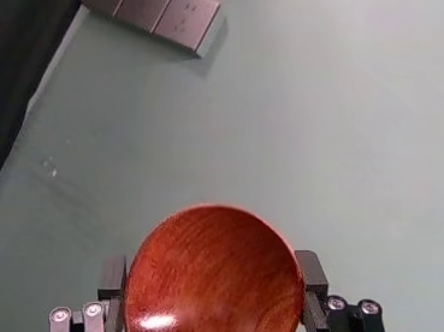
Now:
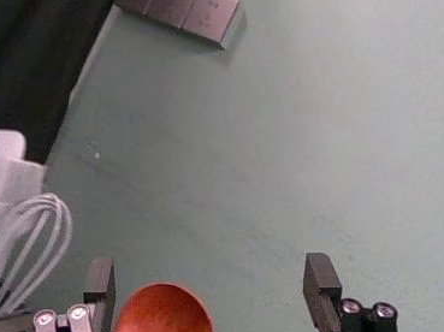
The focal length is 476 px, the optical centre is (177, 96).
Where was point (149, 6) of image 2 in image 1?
[120, 7]
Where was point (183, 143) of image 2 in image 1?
[151, 163]
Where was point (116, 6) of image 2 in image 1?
[83, 6]
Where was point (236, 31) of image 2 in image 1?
[215, 38]
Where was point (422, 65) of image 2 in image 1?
[425, 82]
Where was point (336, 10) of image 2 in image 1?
[328, 17]
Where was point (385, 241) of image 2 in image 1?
[379, 286]
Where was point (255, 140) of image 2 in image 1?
[232, 162]
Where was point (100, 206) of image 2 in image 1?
[54, 231]
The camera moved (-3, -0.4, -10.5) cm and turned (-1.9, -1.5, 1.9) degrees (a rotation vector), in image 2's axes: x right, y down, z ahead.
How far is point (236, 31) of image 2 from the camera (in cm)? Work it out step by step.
Match in image 1: (215, 38)
Lens distortion: small
Without the rotation = (215, 38) rotated by (1.9, 1.5, -1.9) degrees = (226, 20)
Shift in y = 20 − 31 = -11 px
Pixels from centre = 20 − 96 = -76 px
Depth = (focal length × move down − pixels from centre × move ahead) ÷ shift = (476 × (-0.4) − (-76) × (-10.5)) ÷ (-11) = (-190.4 − 798) ÷ (-11) = -988.4 ÷ (-11) = 89.9 cm
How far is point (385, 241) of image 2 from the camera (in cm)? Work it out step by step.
Match in image 1: (379, 286)
Lens distortion: small
Without the rotation = (379, 286) rotated by (1.9, 1.5, -1.9) degrees = (397, 263)
Shift in y = 263 − 241 = 22 px
Pixels from centre = 263 − 96 = 167 px
Depth = (focal length × move down − pixels from centre × move ahead) ÷ shift = (476 × (-0.4) − 167 × (-10.5)) ÷ 22 = (-190.4 − (-1753.5)) ÷ 22 = 1563.1 ÷ 22 = 71.0 cm
